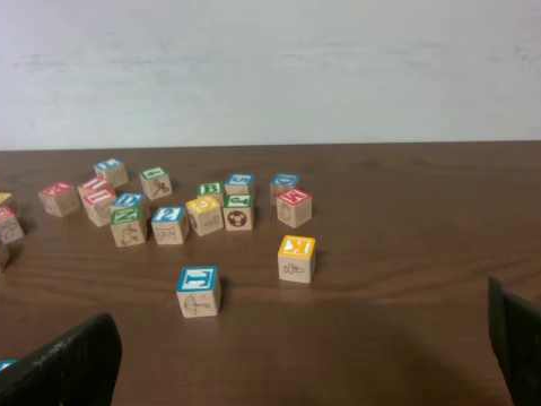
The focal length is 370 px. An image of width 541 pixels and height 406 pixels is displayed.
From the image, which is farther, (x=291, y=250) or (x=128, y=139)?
(x=128, y=139)

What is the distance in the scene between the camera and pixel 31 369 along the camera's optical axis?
7.0 cm

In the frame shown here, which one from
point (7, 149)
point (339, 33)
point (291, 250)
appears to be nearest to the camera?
point (291, 250)

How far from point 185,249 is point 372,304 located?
199mm

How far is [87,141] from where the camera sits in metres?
0.642

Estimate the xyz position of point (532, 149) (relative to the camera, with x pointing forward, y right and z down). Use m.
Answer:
(0.543, 0.409, -0.083)

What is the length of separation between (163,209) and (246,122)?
247 mm

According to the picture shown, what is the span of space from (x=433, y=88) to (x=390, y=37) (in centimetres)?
10.2

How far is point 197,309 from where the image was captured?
309 millimetres

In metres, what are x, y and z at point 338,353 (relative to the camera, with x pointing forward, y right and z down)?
(0.275, 0.052, 0.114)

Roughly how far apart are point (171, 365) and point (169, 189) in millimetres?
264

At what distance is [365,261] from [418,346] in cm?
10.1

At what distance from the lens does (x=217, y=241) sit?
40.2 cm

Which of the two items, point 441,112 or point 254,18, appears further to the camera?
point 441,112

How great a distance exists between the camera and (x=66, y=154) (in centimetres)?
63.3

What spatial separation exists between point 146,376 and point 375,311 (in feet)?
0.610

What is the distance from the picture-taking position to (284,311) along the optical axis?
31.3 centimetres

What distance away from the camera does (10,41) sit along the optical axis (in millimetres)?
563

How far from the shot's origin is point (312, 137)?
598 millimetres

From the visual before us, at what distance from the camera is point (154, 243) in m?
0.407

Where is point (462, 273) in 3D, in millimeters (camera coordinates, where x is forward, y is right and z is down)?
(335, 182, 66)

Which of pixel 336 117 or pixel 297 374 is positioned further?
pixel 336 117

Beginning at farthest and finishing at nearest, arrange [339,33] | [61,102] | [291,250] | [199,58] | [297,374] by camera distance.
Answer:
1. [61,102]
2. [199,58]
3. [339,33]
4. [291,250]
5. [297,374]
